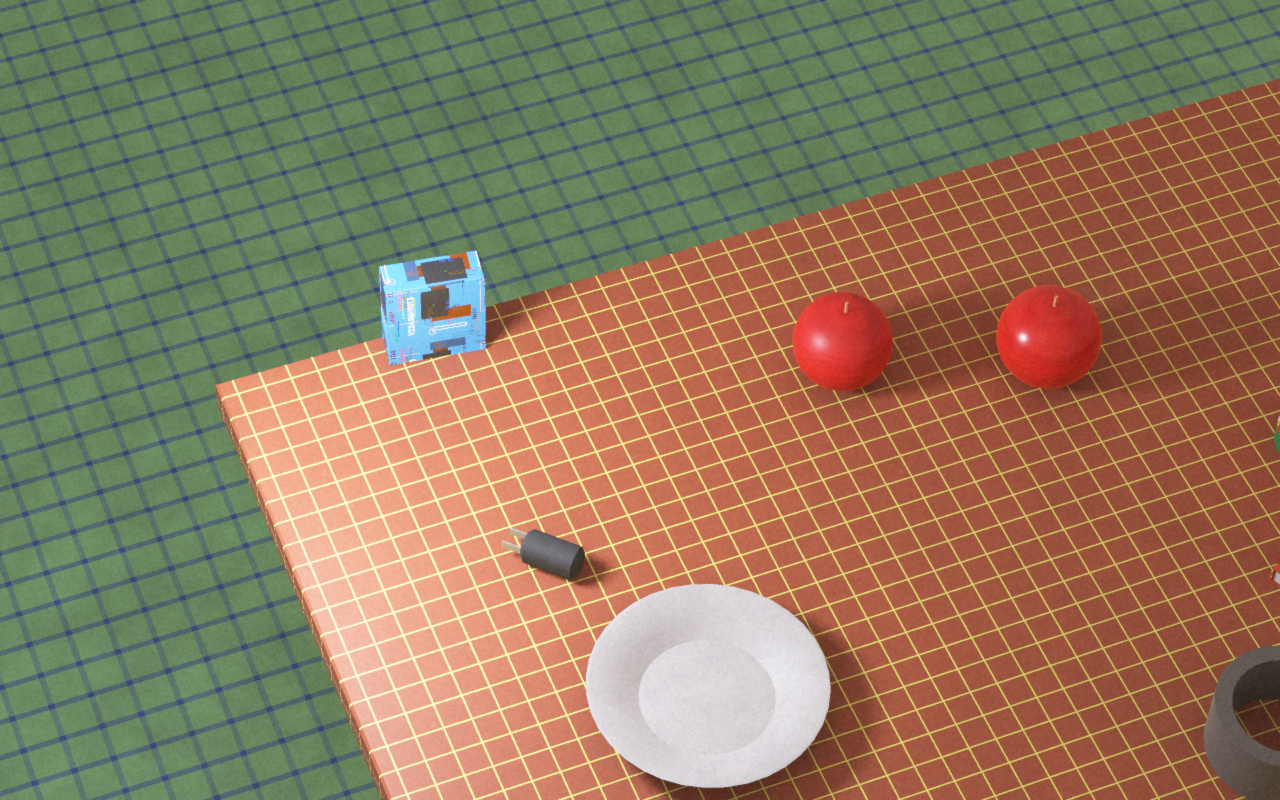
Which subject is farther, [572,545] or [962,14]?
[962,14]

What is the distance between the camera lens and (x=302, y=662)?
343.4cm

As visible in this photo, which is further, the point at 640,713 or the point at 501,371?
the point at 501,371

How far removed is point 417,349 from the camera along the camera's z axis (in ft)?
8.369

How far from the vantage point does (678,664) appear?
2.392m

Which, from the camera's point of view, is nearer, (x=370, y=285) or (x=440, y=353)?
(x=440, y=353)

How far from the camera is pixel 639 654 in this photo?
7.845 feet

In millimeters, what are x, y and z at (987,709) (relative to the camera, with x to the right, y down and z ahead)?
(241, 214, 2380)

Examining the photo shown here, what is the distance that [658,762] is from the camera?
7.637ft

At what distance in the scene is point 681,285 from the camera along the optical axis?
2.615 metres

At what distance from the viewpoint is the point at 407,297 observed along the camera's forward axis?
2502mm

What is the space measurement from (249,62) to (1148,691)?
1851 mm

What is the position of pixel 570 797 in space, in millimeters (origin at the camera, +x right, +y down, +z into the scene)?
(-47, 269, 2326)

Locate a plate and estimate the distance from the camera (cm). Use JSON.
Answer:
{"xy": [708, 685], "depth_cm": 238.2}

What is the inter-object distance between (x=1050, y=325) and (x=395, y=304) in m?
0.478

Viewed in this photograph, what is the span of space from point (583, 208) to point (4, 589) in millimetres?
787

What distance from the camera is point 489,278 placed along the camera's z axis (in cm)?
375.7

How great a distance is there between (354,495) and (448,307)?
0.157 m
